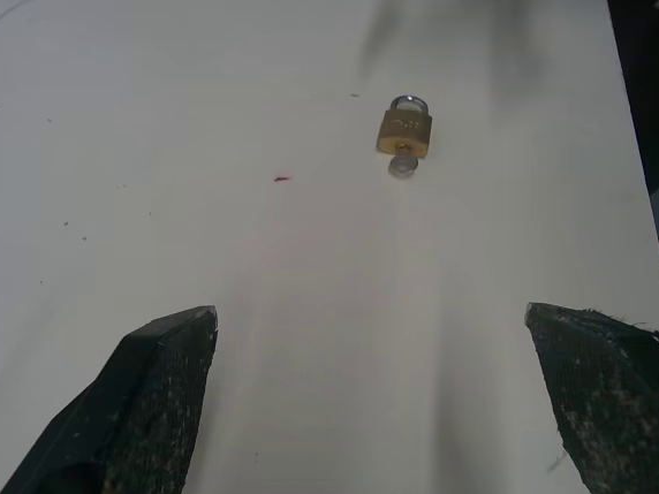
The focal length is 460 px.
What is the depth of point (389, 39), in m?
0.285
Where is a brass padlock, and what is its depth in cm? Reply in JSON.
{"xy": [408, 121], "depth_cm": 21.3}
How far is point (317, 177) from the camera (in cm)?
20.9
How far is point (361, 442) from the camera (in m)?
0.143
